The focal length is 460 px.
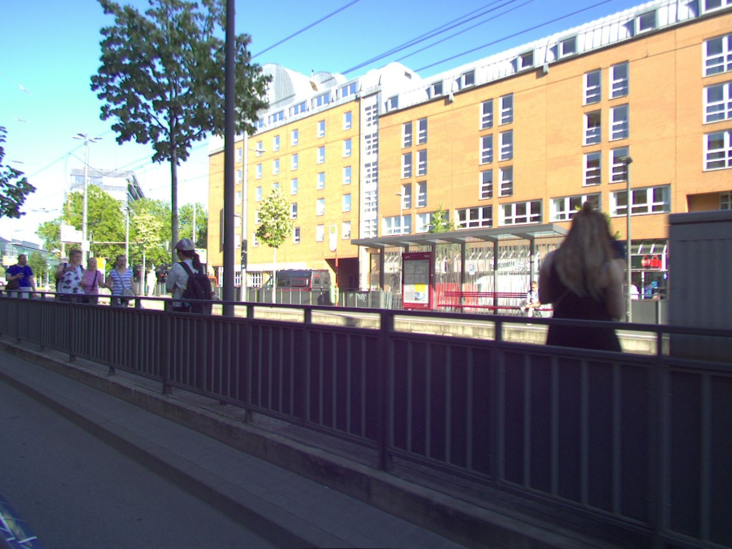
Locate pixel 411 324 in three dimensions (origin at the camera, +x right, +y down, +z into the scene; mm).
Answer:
(1346, 1409, 13397)

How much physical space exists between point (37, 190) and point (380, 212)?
3130cm

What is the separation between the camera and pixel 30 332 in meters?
7.64

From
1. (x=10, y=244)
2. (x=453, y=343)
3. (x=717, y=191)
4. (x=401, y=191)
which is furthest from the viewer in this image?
(x=10, y=244)

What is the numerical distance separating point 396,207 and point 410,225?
6.75 feet

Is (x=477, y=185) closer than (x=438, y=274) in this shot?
No

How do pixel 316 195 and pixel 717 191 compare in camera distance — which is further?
pixel 316 195

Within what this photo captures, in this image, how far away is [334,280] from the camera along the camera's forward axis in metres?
19.3

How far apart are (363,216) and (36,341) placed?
3860cm

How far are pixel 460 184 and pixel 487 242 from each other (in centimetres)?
2371

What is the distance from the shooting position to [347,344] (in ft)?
36.9

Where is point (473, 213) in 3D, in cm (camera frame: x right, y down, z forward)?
(958, -530, 4099)

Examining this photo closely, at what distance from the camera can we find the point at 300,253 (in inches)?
2006

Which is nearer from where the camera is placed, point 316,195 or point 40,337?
point 40,337

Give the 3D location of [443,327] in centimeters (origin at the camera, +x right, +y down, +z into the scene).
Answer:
(214, 143, 1272)

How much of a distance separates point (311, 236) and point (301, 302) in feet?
155

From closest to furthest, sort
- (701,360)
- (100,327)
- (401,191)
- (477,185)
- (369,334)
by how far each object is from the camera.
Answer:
(100,327), (701,360), (369,334), (477,185), (401,191)

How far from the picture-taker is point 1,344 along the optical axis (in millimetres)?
8494

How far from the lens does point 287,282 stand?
29007 mm

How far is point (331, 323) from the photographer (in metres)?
15.5

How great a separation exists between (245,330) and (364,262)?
31463 millimetres

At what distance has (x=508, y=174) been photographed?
3743 centimetres

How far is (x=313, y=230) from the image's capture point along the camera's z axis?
163 ft
